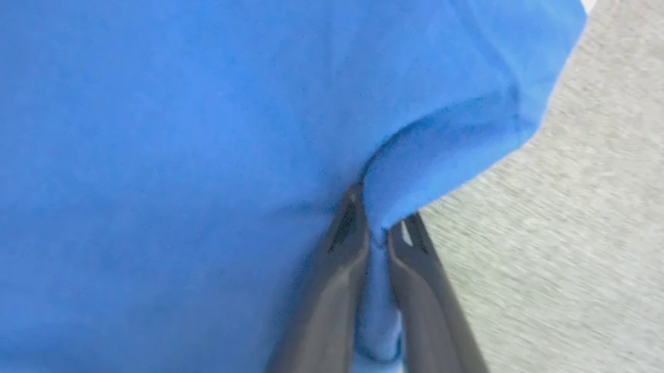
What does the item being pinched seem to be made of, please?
fabric
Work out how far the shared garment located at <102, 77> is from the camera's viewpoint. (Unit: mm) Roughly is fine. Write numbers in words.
One hundred eight millimetres.
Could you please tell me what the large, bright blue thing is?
a piece of cloth
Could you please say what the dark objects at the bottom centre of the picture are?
gripper fingers
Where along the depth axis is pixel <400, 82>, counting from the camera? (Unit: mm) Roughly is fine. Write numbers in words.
One hundred one millimetres.
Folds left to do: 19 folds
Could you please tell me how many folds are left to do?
19 folds
